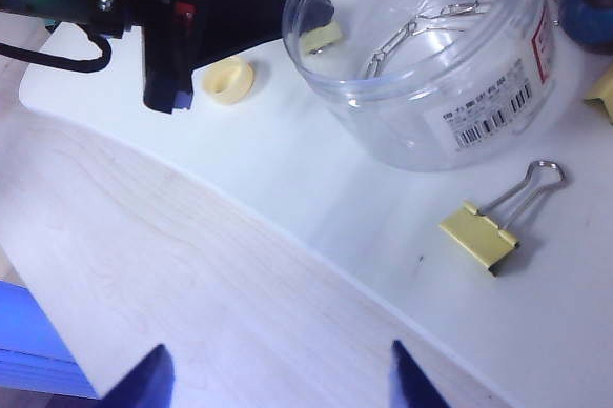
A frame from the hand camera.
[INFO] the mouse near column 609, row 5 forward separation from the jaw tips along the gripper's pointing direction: 11.9 cm
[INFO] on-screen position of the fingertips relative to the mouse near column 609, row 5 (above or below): Below
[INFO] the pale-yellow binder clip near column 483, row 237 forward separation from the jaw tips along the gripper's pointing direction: 7.7 cm
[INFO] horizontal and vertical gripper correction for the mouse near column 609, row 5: Right: 10.9 cm / up: 3.9 cm
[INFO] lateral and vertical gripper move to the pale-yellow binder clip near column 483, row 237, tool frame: Right: 6.5 cm / down: 3.6 cm
